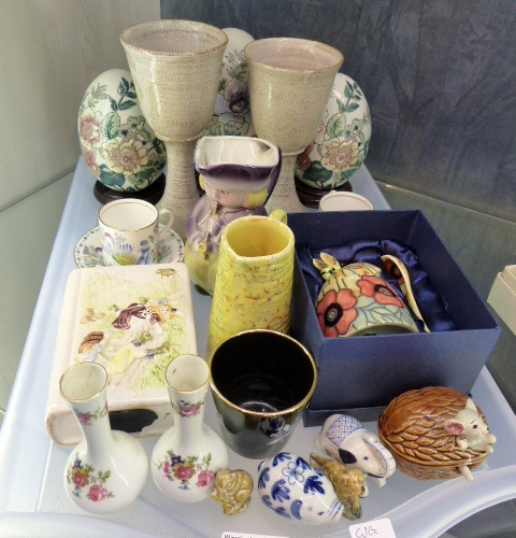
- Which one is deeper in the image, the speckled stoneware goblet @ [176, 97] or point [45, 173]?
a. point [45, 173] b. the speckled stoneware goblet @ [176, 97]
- a
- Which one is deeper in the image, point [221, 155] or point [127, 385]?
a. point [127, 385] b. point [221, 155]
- b
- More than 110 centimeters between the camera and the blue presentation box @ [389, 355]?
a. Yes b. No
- b
